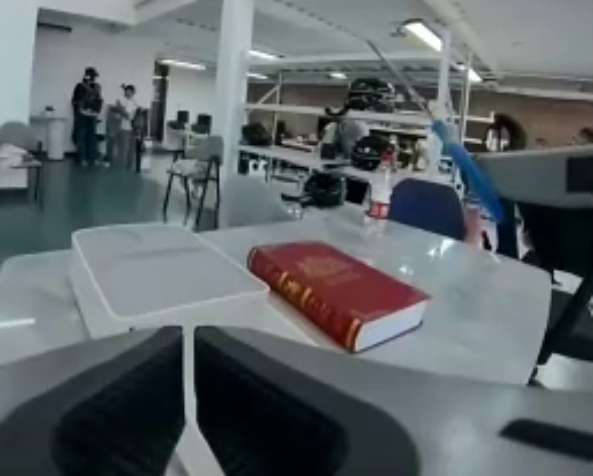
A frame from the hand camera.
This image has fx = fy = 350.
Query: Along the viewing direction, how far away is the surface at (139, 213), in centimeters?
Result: Roughly 315.5 centimeters from the viewpoint.
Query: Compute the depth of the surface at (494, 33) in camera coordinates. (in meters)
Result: 4.235 meters or so.
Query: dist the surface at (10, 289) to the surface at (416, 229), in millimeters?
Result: That's roughly 1139 millimeters.
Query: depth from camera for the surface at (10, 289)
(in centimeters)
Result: 41.8 centimeters, roughly.
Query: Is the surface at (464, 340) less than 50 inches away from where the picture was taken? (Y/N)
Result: Y
